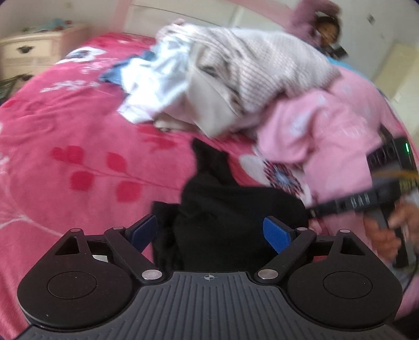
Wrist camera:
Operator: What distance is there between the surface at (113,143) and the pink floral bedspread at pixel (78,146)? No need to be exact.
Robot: 3 inches.
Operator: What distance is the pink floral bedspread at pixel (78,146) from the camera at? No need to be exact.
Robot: 12 inches.
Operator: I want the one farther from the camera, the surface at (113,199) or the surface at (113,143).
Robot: The surface at (113,143).
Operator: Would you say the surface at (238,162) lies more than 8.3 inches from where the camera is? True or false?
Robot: True.
